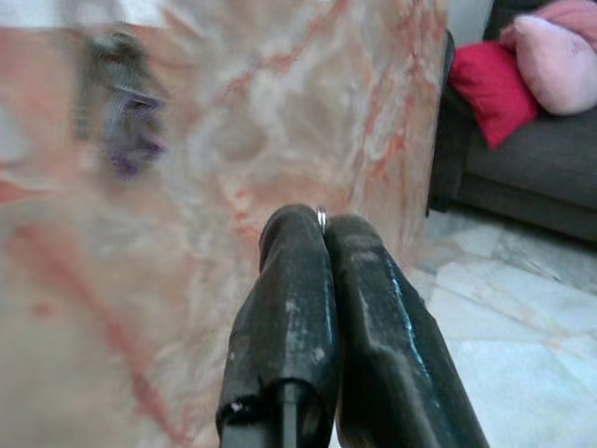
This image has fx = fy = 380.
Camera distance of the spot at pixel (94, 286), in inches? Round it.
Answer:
around 10 in
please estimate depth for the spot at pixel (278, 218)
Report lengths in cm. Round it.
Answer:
around 9 cm
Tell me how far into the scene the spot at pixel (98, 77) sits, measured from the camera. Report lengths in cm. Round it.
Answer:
around 21 cm
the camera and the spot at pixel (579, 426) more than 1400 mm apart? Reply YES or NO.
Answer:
NO
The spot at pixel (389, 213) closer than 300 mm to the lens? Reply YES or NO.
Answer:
NO
